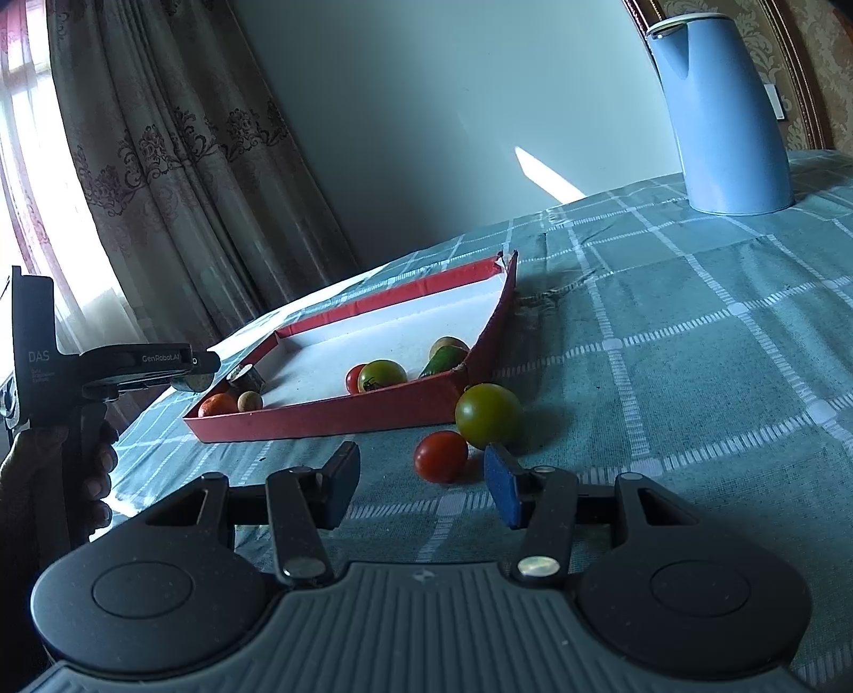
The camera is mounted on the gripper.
(1) If the tall blue kettle @ [719, 112] started tipping sideways toward the green tomato @ [488, 416], which side of the tall blue kettle @ [719, 112], right or left as the camera sees it, would need a brace? Format: JSON
Solution: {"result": "left"}
(2) If a strip of tape covers one side edge of the picture far enough to hide the tall blue kettle @ [719, 112] but not the red tomato @ [441, 456], which edge is it on: left or right? Format: JSON
Solution: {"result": "right"}
